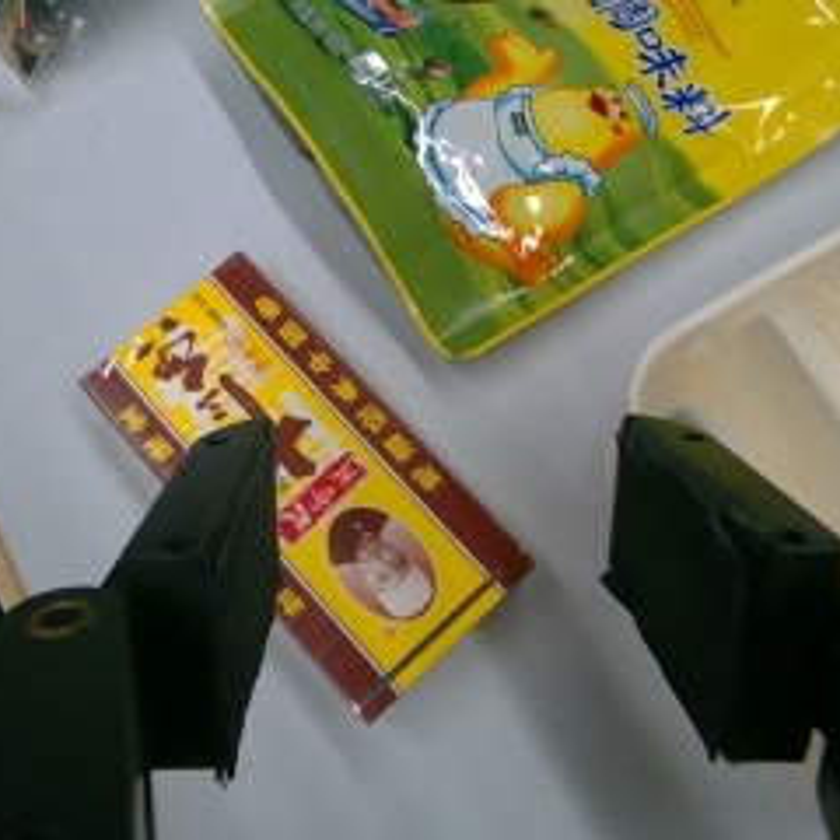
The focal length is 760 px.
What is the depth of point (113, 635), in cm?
6.5
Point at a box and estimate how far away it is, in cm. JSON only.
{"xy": [404, 561], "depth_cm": 19.5}
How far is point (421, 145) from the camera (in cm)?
22.0
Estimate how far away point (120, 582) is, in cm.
7.2
